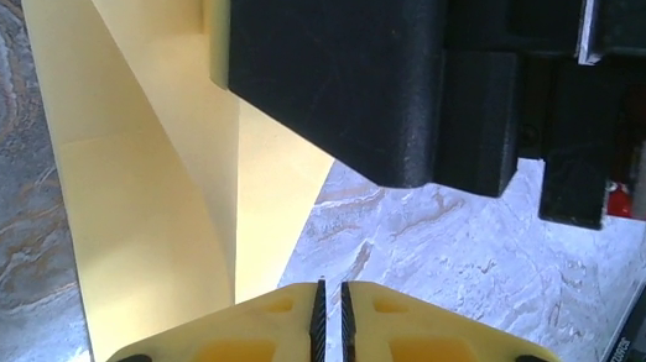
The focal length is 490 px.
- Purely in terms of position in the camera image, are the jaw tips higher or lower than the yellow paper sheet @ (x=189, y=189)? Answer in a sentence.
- The jaw tips are lower in the camera image.
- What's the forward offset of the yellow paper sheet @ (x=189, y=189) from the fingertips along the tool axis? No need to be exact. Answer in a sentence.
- The gripper's remaining advance to be level with the yellow paper sheet @ (x=189, y=189) is 3 centimetres.
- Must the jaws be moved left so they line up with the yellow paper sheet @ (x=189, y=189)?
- yes
